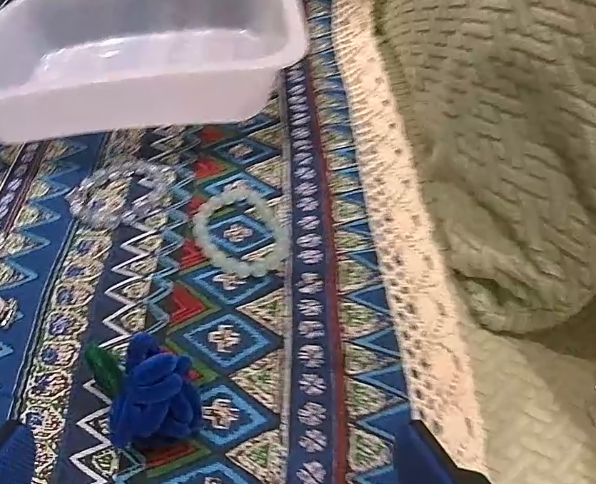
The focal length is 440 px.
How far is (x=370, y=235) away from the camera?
25.7 cm

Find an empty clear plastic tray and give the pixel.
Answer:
[129, 46]

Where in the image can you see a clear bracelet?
[122, 192]

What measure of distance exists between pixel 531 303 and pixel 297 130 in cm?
19.7

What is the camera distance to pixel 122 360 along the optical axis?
0.633ft

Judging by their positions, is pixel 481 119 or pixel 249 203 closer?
pixel 481 119

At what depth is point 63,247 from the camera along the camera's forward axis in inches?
9.40

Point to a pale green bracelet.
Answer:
[241,231]

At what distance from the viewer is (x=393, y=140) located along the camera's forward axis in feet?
1.032

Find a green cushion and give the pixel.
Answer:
(572, 67)

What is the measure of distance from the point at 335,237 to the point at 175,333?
106mm

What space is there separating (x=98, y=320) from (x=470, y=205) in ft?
0.705

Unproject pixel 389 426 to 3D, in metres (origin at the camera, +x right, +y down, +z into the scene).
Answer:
(0.044, 0.081, 0.183)

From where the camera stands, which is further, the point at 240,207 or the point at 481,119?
the point at 240,207

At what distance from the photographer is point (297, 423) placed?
0.601 feet

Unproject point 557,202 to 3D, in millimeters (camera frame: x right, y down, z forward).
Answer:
(126, -23, 184)

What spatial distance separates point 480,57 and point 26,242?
0.287 metres

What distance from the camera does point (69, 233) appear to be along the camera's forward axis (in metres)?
0.247

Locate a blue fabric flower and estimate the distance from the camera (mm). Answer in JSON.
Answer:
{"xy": [158, 392], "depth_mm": 153}

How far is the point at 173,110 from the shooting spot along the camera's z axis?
0.955 feet

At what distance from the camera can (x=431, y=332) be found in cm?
21.8

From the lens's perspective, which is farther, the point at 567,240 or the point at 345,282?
the point at 345,282
